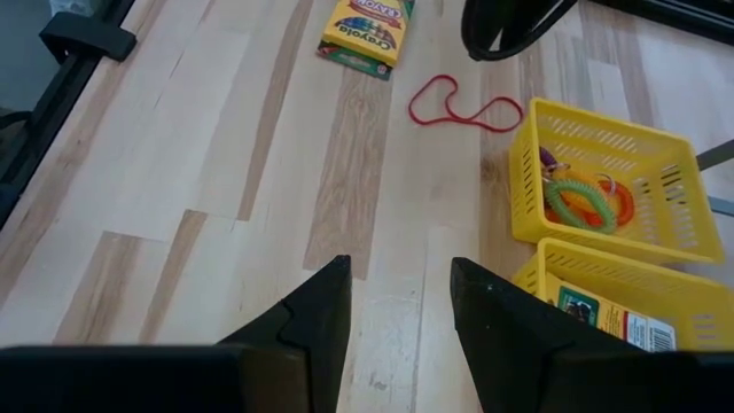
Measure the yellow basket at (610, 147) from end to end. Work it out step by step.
True size ≈ 15.2 cm
Opposite edges: (511, 166), (706, 199)
Size in the image = √((706 - 511)² + (199 - 166)²) = 198 px
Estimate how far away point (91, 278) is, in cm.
22.9
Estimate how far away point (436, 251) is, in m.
0.287
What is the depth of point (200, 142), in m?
0.279
